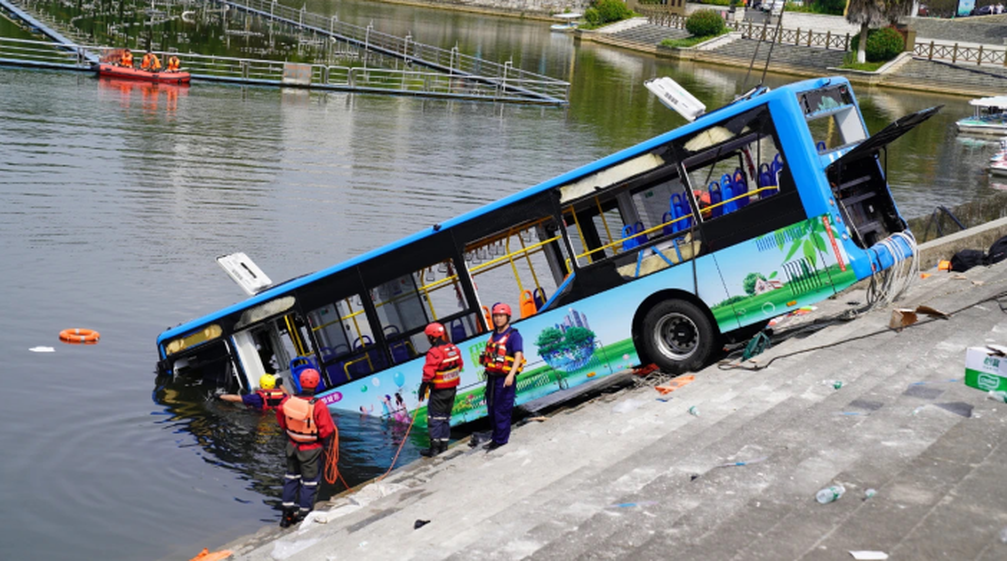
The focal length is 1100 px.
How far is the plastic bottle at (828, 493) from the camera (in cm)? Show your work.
Edges: (815, 499), (845, 489)
Real size: about 26.1 cm
Size in the image = sqrt((845 - 815)^2 + (499 - 489)^2) = 32 px
Distance from the camera = focal length * real size / size in the image = 1100 * 26.1 / 32 = 897.2 cm
